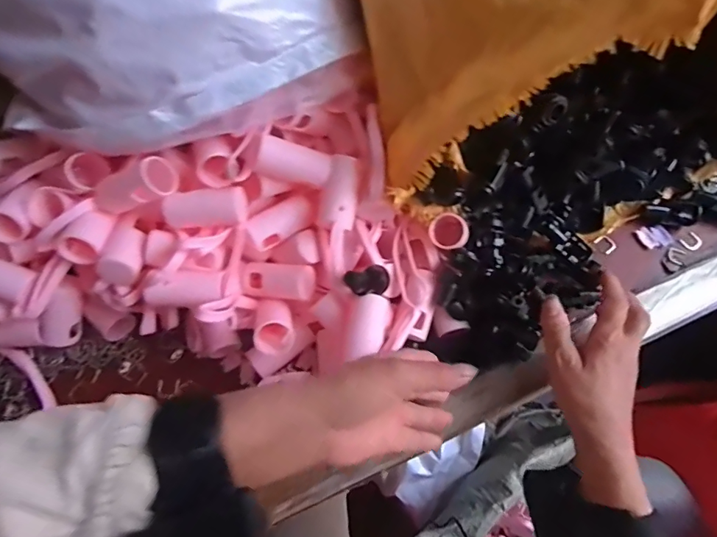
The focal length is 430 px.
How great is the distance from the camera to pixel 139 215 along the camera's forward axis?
1.260 feet

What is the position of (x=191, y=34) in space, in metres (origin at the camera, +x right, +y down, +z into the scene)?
(-0.115, -0.161, 0.300)

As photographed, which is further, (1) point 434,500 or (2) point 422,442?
(1) point 434,500

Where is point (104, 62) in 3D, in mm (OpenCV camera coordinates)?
(-175, -143, 300)

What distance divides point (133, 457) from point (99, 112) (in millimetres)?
253

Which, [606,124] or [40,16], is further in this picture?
[606,124]

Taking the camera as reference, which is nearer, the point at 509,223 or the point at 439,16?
the point at 439,16

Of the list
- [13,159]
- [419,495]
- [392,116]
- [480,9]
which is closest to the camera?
[480,9]

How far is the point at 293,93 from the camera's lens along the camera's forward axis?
0.344 meters

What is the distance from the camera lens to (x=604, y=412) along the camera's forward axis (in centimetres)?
31.8

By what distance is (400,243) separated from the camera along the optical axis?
0.407 m

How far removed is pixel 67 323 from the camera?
40.1cm

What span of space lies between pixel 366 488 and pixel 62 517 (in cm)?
69.1

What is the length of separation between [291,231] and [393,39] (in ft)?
0.577

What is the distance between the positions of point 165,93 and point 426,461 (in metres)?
0.629

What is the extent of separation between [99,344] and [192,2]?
0.324 m

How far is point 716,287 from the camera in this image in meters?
0.431

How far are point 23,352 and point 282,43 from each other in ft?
1.237

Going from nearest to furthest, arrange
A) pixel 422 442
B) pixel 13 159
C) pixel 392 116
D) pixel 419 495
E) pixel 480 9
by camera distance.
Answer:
1. pixel 480 9
2. pixel 422 442
3. pixel 392 116
4. pixel 13 159
5. pixel 419 495

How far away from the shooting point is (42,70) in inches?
12.57

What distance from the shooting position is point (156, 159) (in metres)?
0.336

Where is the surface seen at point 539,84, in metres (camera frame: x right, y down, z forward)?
(0.107, -0.109, 0.259)

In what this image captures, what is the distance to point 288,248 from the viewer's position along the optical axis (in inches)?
15.55
